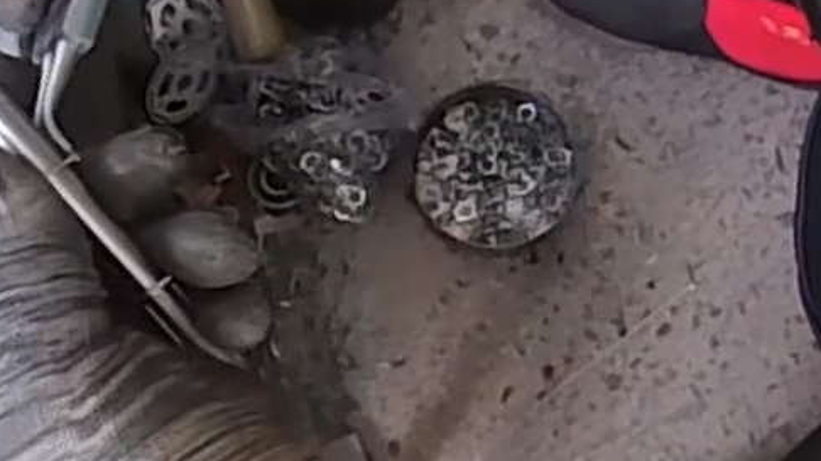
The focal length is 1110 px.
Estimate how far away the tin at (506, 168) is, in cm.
84.5
